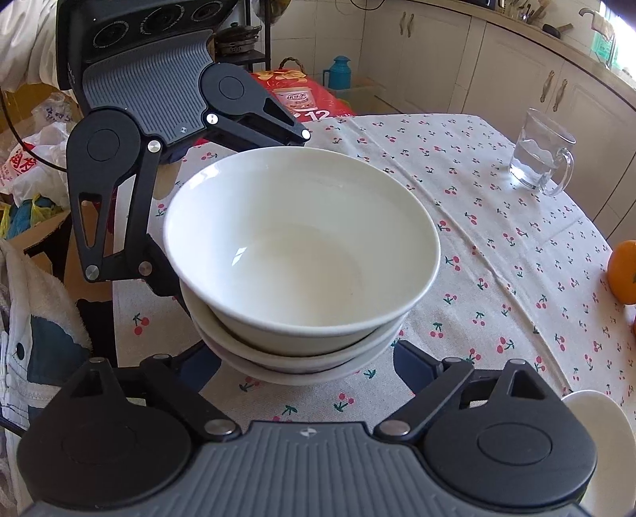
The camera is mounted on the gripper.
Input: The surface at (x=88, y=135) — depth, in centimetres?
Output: In camera coordinates, the surface at (x=88, y=135) has a depth of 10 cm.
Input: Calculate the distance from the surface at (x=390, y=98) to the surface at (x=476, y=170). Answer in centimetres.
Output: The 3D distance between the surface at (x=390, y=98) and the surface at (x=476, y=170) comes to 144 cm.
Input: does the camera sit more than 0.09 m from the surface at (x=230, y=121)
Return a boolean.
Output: true
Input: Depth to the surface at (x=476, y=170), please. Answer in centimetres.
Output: The distance from the camera to the surface at (x=476, y=170) is 32 cm.
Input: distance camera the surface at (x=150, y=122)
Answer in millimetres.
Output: Looking through the camera, the surface at (x=150, y=122) is about 125 mm away.
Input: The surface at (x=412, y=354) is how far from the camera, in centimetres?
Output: From where the picture was taken, the surface at (x=412, y=354) is about 11 cm away.
